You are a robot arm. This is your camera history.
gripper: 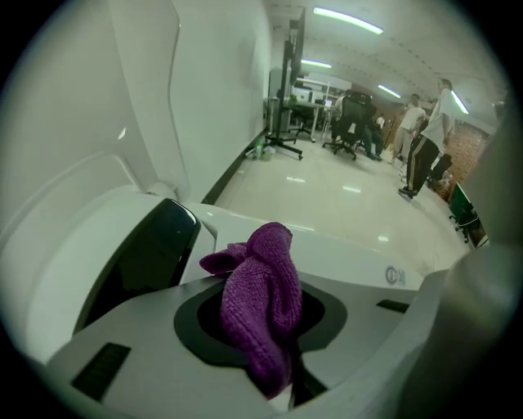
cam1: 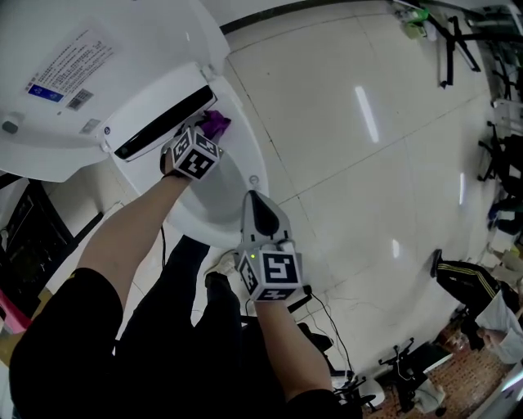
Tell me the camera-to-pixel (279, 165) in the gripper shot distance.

1.39 meters

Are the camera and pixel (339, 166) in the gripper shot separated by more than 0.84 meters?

Yes

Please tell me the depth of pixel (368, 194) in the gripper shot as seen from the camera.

1.13 meters

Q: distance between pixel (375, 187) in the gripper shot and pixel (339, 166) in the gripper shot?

0.57 meters

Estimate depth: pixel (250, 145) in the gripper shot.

1.61 meters

